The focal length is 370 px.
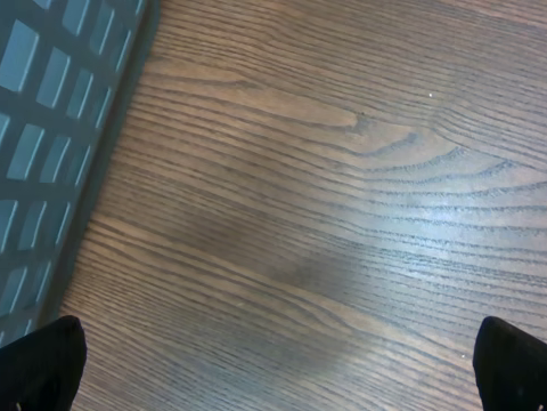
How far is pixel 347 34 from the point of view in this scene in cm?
25.2

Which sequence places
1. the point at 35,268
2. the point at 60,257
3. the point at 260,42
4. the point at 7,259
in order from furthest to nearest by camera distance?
the point at 260,42 → the point at 60,257 → the point at 35,268 → the point at 7,259

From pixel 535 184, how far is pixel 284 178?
0.160 m

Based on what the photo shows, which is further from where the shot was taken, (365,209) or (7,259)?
(365,209)

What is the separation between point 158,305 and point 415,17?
10.33 inches

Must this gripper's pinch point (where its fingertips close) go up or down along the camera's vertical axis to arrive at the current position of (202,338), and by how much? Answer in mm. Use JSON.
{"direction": "down", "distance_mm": 57}

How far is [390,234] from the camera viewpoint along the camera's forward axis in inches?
9.51

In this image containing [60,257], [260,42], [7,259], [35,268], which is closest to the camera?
[7,259]

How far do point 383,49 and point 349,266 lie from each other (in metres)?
0.147

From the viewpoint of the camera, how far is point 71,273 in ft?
0.859

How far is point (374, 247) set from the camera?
0.795ft

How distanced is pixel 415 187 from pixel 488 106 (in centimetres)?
7.1

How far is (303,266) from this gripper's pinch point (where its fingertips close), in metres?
0.153

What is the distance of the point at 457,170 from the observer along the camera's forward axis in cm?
23.9

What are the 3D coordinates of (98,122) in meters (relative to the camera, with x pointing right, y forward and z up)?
(-0.103, 0.218, 0.049)

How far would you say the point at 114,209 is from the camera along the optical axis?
0.263 meters

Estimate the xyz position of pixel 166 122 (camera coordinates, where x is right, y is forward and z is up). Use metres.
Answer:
(-0.075, 0.262, 0.058)

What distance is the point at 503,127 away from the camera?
23.7 centimetres

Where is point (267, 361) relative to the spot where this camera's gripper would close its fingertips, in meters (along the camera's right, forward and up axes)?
(-0.003, 0.151, -0.070)

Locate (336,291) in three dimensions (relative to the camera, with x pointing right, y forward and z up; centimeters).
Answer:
(4.2, 24.3, -5.7)

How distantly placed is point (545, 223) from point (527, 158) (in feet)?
0.140

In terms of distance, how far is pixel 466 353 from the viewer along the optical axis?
9.1 centimetres

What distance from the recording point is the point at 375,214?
0.243 metres

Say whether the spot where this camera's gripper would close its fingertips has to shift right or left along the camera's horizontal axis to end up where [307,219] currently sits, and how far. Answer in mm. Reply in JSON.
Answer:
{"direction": "right", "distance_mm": 23}

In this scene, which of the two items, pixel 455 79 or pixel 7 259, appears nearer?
pixel 7 259

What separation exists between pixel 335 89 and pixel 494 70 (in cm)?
10.3

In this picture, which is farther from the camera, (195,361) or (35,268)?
(195,361)
